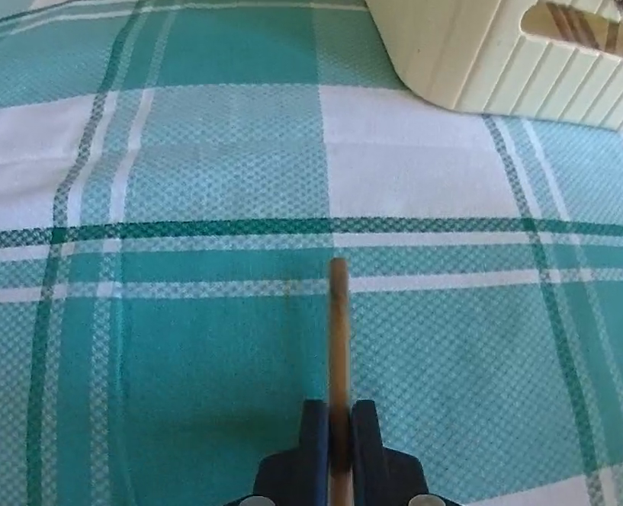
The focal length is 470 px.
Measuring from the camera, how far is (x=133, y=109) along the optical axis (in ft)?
0.604

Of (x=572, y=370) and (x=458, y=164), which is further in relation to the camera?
(x=458, y=164)

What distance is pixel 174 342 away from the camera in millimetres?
137

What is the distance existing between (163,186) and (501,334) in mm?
130

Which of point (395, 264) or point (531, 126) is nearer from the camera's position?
point (395, 264)

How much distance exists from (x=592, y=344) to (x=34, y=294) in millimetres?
199

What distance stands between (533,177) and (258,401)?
0.148 m

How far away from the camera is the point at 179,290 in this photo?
145 mm

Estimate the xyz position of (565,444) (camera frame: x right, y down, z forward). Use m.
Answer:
(0.084, 0.062, 0.130)

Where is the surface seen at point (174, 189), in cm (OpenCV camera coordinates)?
(-5.0, -2.3, 16.5)

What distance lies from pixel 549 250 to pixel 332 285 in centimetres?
9.1

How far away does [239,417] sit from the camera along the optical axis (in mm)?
127

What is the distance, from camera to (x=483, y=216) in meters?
0.173

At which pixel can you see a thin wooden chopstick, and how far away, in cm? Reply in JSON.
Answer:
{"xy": [339, 324], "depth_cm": 13.4}

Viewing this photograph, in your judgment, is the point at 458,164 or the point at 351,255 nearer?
the point at 351,255

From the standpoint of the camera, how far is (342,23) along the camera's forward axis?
0.761ft

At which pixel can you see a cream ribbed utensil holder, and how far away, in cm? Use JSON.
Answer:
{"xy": [530, 20], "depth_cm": 15.7}

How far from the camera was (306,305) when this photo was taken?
147 millimetres

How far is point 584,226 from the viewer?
7.02 inches
